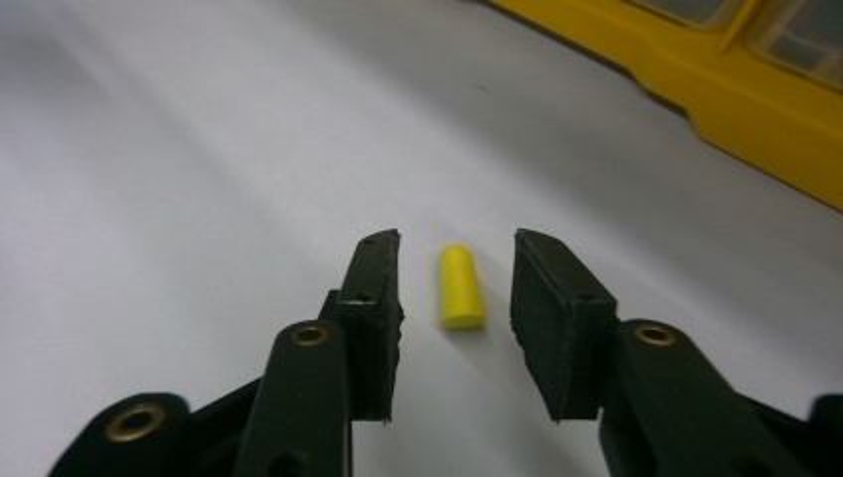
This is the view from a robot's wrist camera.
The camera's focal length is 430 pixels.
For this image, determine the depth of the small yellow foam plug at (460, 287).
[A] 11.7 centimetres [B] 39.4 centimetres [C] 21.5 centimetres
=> A
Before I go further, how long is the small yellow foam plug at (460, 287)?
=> 2.4 centimetres
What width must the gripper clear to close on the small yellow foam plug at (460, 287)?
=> 1.0 centimetres
